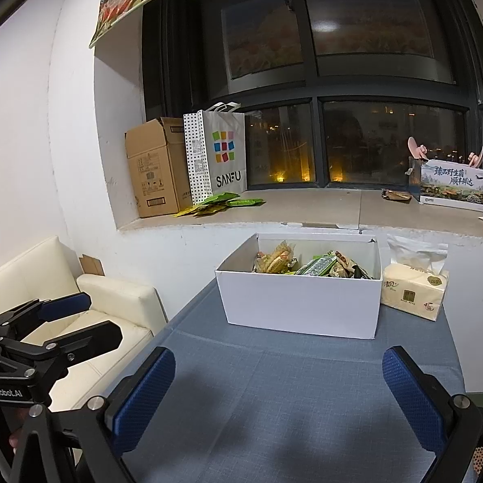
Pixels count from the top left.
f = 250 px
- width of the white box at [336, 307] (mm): 276
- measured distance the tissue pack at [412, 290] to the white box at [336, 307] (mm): 164
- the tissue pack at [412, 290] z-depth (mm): 418
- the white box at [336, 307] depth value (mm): 392
